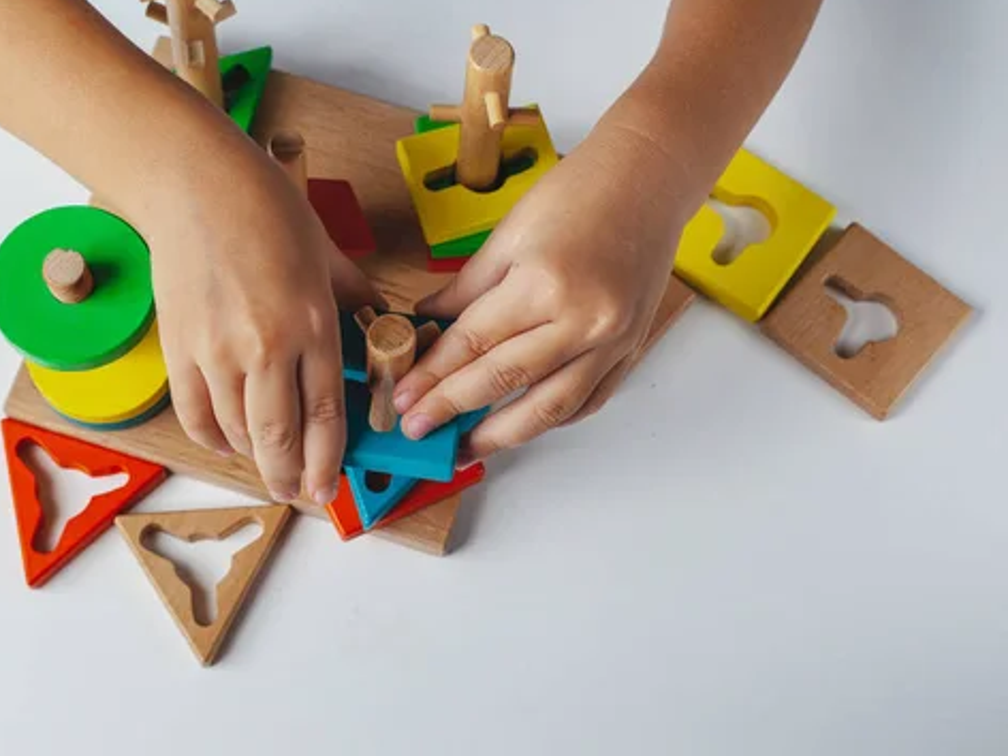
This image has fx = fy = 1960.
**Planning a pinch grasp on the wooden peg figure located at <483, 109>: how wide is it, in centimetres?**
3.8 centimetres wide.

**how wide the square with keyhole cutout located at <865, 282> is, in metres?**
That'd be about 0.058 metres.

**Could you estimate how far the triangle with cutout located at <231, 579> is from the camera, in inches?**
Looks like 26.6 inches.

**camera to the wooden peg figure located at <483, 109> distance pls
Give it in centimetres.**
The depth is 68.8 centimetres.

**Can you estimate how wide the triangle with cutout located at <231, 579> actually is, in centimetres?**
The triangle with cutout located at <231, 579>: about 5.1 centimetres.

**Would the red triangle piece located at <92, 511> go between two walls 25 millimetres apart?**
No.

